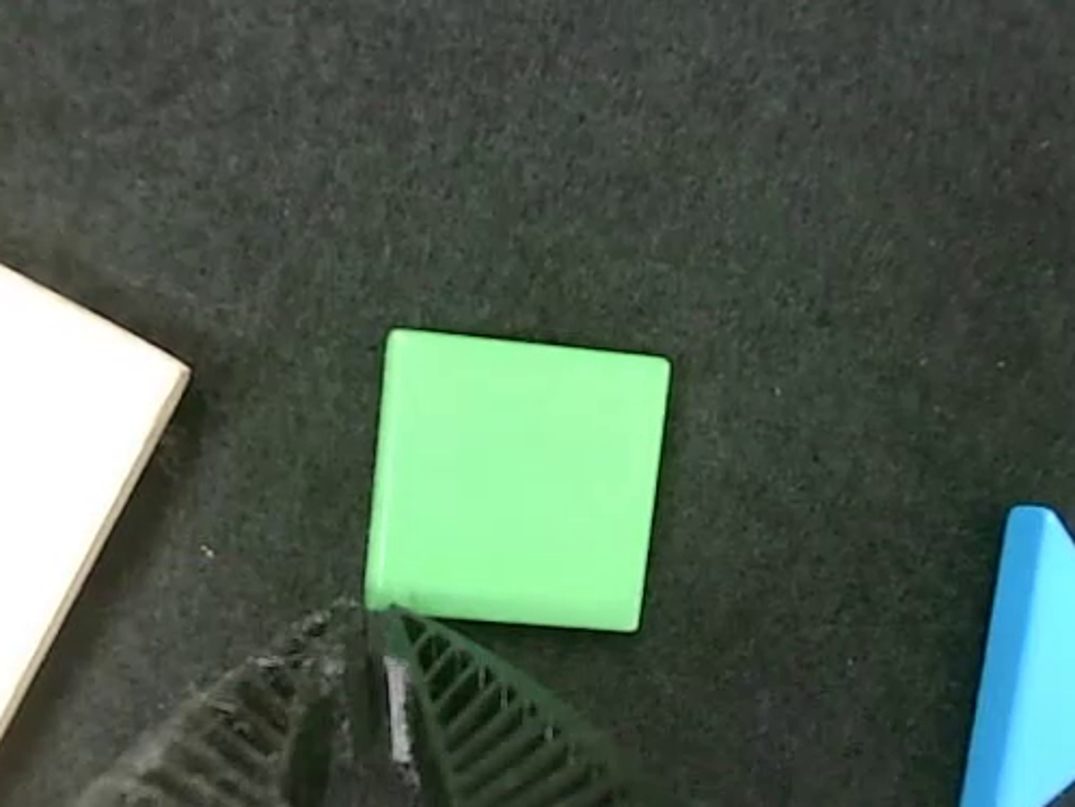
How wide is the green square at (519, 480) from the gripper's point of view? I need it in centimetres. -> Around 3.7 centimetres, I'd say.
